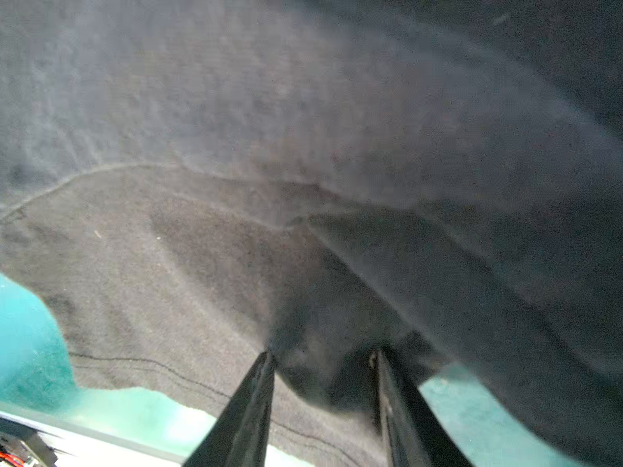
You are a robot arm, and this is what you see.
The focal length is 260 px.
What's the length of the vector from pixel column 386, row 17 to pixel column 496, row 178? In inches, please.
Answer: 1.7
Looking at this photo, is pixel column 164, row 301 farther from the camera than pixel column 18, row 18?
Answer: Yes
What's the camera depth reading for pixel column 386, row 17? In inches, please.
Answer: 2.1
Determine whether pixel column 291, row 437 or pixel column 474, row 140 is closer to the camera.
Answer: pixel column 474, row 140
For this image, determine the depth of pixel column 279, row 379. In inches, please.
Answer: 4.5
